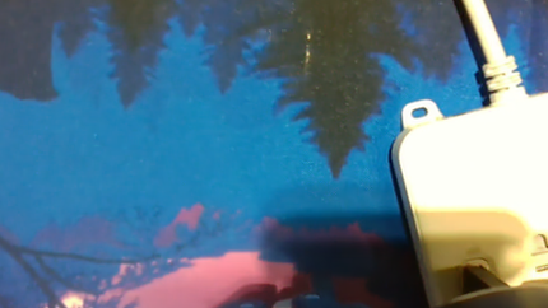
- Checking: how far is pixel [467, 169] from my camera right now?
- Somewhere near 20.8 cm.
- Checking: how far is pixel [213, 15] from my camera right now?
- Somewhere near 23.6 cm.
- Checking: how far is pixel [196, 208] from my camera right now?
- Somewhere near 23.9 cm.
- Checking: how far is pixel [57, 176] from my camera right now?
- Somewhere near 24.2 cm.
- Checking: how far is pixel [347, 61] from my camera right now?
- Somewhere near 23.4 cm.
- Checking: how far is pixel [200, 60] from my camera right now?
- Somewhere near 23.7 cm.
